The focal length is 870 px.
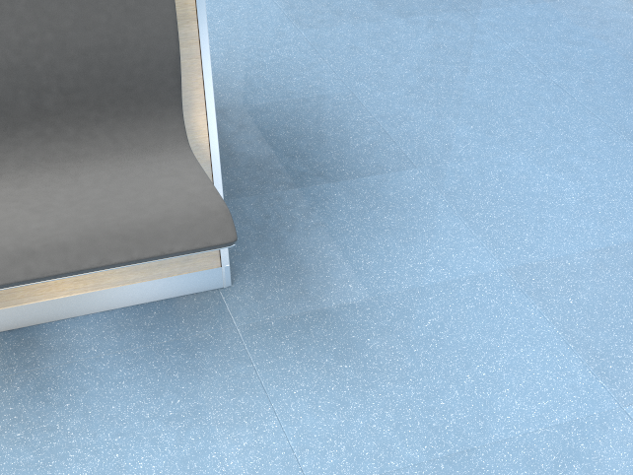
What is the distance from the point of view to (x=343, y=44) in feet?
10.8

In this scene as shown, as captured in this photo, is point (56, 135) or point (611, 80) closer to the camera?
point (56, 135)

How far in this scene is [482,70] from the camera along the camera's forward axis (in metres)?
3.21

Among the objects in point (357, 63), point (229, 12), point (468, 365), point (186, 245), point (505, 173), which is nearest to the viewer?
point (186, 245)

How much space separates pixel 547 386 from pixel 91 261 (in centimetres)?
106

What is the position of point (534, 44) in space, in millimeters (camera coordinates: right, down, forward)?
(833, -736, 3407)

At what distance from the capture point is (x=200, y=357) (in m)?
1.97

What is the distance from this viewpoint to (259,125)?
2.79m

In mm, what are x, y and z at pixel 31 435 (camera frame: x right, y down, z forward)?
(-585, 405, 1758)

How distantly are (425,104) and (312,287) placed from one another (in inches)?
40.8

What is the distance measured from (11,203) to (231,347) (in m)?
0.60

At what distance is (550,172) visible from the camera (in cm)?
270

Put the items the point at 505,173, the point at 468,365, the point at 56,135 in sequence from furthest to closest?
the point at 505,173
the point at 468,365
the point at 56,135

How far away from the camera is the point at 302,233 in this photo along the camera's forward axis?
2.36 meters

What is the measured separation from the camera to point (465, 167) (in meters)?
2.69

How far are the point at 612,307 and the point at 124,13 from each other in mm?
1373

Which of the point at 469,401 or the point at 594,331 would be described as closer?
the point at 469,401

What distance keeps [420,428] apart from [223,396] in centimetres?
43

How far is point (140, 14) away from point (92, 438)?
35.0 inches

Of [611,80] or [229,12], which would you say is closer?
[611,80]

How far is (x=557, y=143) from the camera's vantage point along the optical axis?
9.32ft

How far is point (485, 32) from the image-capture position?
137 inches

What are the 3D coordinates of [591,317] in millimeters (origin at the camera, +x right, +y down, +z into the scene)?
(675, 198, 2191)
